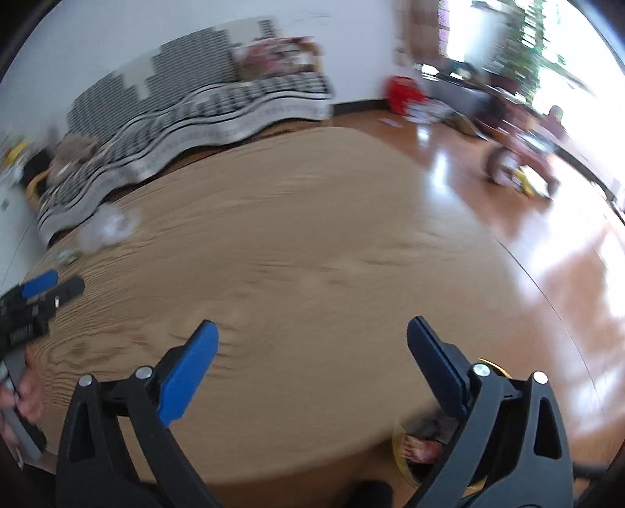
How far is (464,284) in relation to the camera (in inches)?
8.02

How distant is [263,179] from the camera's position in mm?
352

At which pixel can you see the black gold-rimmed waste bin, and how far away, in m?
[397,447], 0.125 m

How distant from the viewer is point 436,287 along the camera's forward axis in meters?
0.206

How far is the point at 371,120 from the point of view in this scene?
1620 mm

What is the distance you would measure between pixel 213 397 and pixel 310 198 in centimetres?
25.4

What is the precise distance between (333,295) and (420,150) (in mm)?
1405

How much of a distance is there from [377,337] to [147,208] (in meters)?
0.424

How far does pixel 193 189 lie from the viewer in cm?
36.4

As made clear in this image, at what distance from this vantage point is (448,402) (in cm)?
6.2

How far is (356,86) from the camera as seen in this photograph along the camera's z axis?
157.8 cm

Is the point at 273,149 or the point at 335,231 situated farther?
the point at 273,149

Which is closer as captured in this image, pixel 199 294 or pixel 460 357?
pixel 460 357

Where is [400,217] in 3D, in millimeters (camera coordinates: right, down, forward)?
(102, -47, 270)

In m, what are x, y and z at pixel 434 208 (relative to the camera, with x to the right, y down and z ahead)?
(0.153, -0.061, 0.275)

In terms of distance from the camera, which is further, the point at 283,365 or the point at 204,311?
the point at 204,311

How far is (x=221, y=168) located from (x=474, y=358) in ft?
1.521

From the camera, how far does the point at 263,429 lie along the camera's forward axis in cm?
14.4
